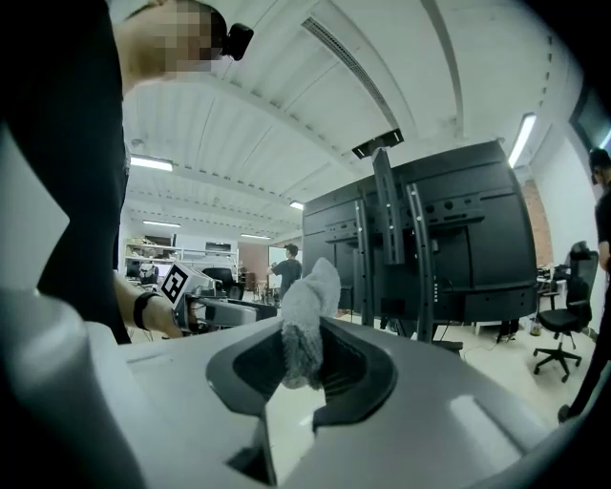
The grey-white cloth near (308, 316) and the stand near (387, 249) differ in depth, and the closer of them is the grey-white cloth.
The distance from the camera to the spot at (426, 329) is 33.0 centimetres.
From the lens, the spot at (283, 225) is about 481.1 centimetres away.
